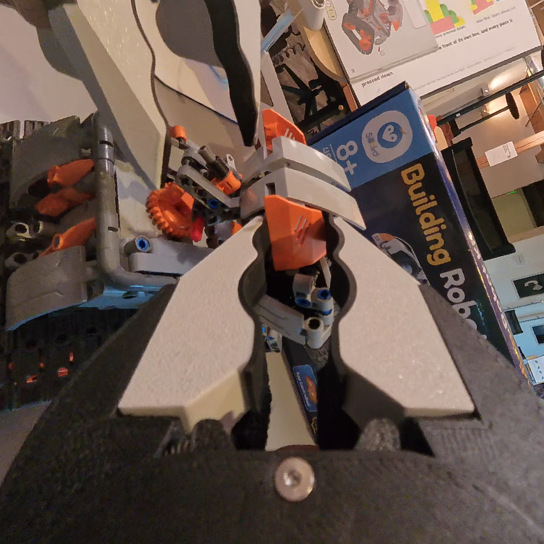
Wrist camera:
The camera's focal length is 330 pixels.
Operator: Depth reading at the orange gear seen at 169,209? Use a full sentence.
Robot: The orange gear seen at 169,209 is at a depth of 16.6 cm.
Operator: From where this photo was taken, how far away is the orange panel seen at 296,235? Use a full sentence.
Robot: The estimated depth of the orange panel seen at 296,235 from the camera is 12.8 cm.
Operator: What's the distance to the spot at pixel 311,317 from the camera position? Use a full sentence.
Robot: The scene depth at the spot at pixel 311,317 is 14.4 cm.
